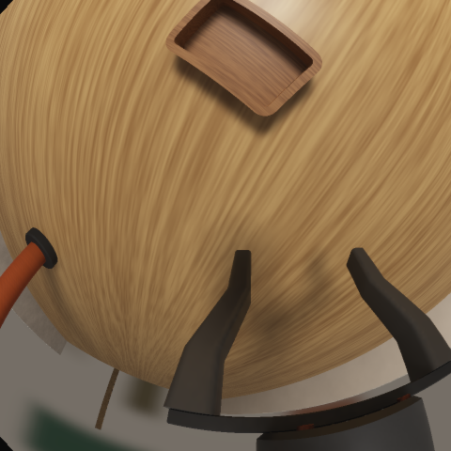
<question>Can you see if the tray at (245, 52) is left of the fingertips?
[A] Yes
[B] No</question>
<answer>[A] Yes</answer>
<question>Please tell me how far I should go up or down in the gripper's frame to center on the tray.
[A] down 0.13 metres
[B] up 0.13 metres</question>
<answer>[B] up 0.13 metres</answer>
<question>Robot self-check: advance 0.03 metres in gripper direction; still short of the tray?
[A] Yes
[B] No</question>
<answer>[A] Yes</answer>
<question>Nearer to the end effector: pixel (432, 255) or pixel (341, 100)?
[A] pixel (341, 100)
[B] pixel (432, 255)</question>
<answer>[A] pixel (341, 100)</answer>
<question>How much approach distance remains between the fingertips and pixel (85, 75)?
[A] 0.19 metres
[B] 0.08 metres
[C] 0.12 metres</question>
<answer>[B] 0.08 metres</answer>
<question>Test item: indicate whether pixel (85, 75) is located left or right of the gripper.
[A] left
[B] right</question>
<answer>[A] left</answer>
